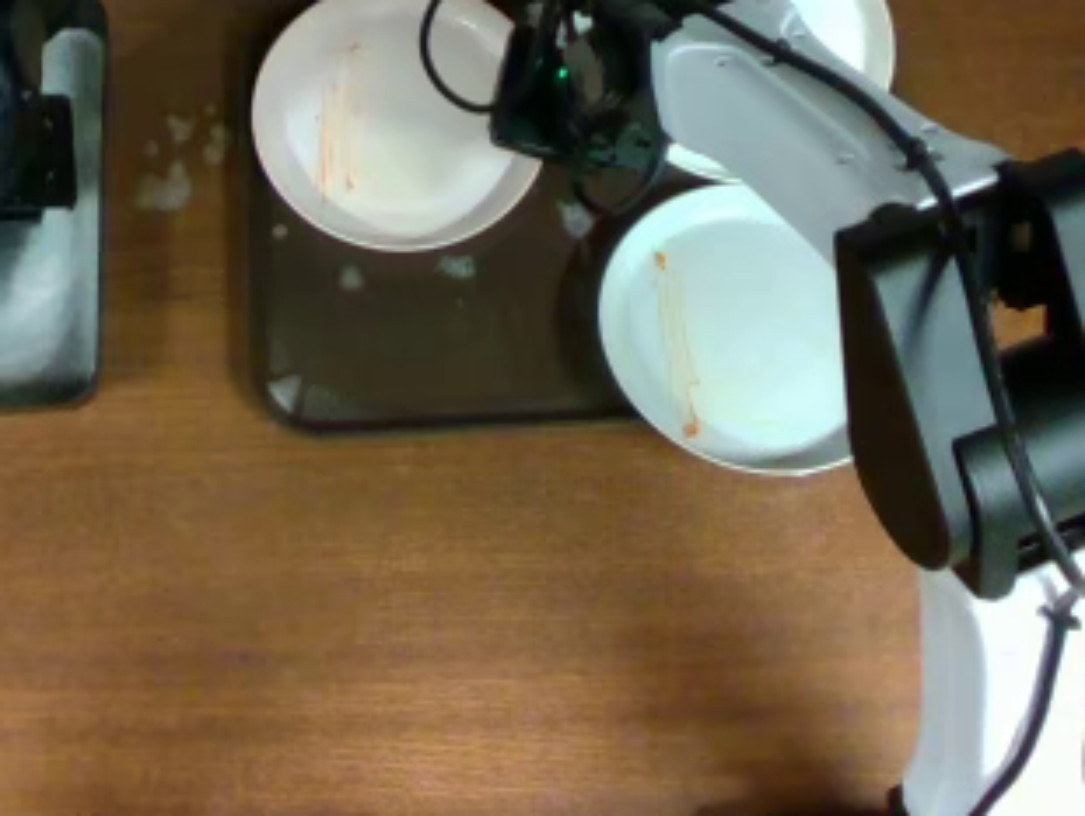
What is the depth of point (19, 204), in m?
0.837
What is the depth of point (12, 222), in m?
0.854
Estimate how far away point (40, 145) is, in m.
0.852
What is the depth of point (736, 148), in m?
0.658
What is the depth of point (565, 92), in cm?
84.4
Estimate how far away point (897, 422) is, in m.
0.535
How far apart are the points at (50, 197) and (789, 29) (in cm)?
39.3
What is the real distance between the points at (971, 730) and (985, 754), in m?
0.011
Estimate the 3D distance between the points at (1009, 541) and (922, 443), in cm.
5.0
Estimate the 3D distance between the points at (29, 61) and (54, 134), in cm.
15.0
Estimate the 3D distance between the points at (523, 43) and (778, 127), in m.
0.287
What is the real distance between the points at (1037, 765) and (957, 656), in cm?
6.4
